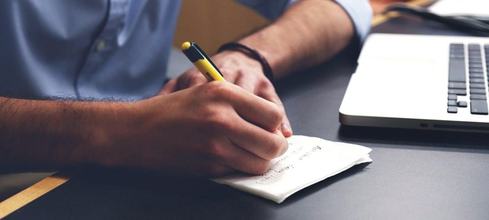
<question>Distance from camera: which is greater, the bracelet seen at x=251, y=54 or the pen?</question>
<answer>bracelet</answer>
<question>Distance from camera: which is greater, the surface at x=484, y=79 or the paper seen at x=300, y=167?</question>
<answer>surface at x=484, y=79</answer>
<question>Distance from camera: which is greater, the surface at x=166, y=146 or the surface at x=325, y=16?</question>
<answer>surface at x=325, y=16</answer>
<question>Report the depth value at the surface at x=324, y=164. I need it in centimetres.</question>
<answer>53.3</answer>
<question>Please compute the straight-line distance between the paper seen at x=300, y=167 and the bracelet seen at x=251, y=54. I need it in centimetres.</question>
<answer>22.0</answer>
